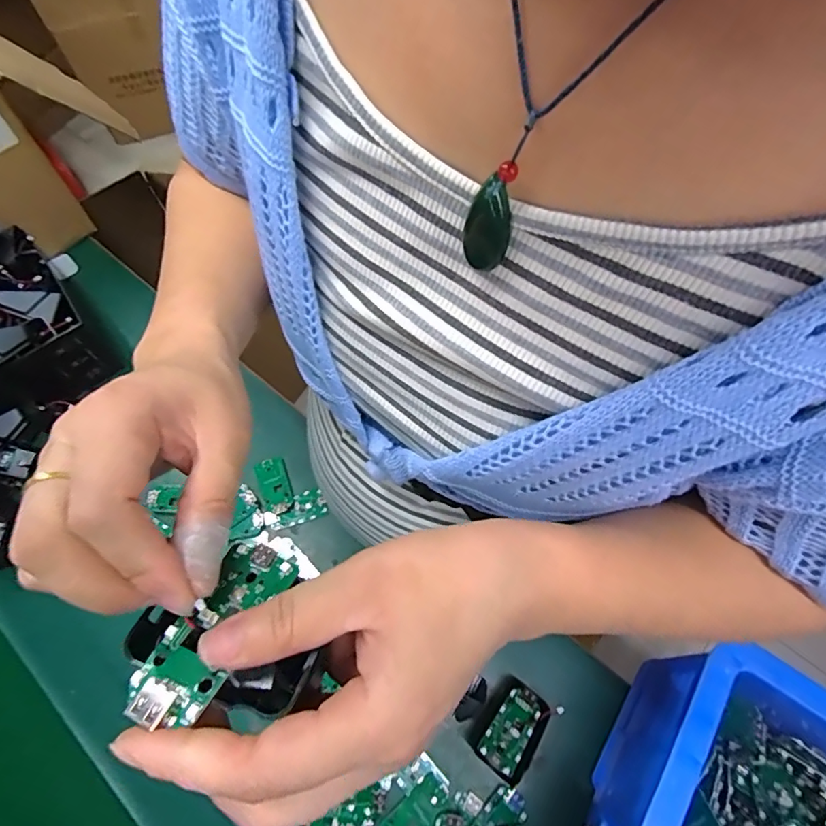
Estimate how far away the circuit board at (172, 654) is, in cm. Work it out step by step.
Endpoints: (125, 707), (296, 580)
Actual size ~ 7.3 cm
Size in pixels = sqrt((296 - 125)**2 + (707 - 580)**2) = 213 px
Focal length ~ 490 px
Distance from the camera = focal length * actual size / size in pixels = 490 * 7.3 / 213 = 16.8 cm
